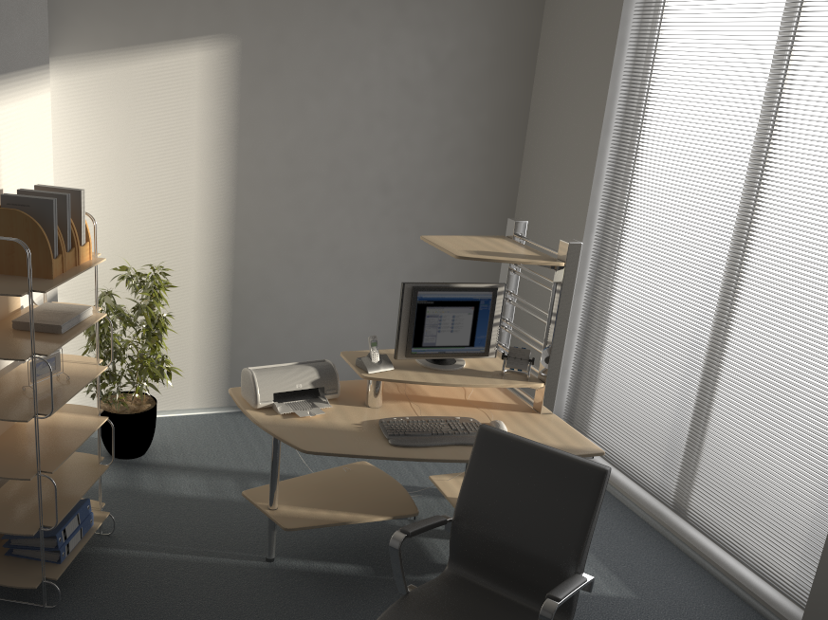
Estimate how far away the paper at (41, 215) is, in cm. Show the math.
Opposite edges: (1, 195), (57, 248)
Actual span ≈ 29.9 cm
Apparent span = sqrt((57 - 1)^2 + (248 - 195)^2) = 77 px
Focal length ≈ 840 px
Distance = focal length * actual span / apparent span = 840 * 29.9 / 77 = 326.2 cm
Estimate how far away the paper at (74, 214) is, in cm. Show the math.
Opposite edges: (36, 184), (85, 241)
Actual span ≈ 31.3 cm
Apparent span = sqrt((85 - 36)^2 + (241 - 184)^2) = 75 px
Distance = focal length * actual span / apparent span = 840 * 31.3 / 75 = 350.6 cm
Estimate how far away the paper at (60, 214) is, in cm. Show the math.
Opposite edges: (18, 189), (70, 249)
Actual span ≈ 32.2 cm
Apparent span = sqrt((70 - 18)^2 + (249 - 189)^2) = 79 px
Distance = focal length * actual span / apparent span = 840 * 32.2 / 79 = 342.4 cm
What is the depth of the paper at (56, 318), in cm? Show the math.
Opposite edges: (23, 309), (91, 315)
Actual span ≈ 28.6 cm
Apparent span = sqrt((91 - 23)^2 + (315 - 309)^2) = 68 px
Distance = focal length * actual span / apparent span = 840 * 28.6 / 68 = 353.3 cm
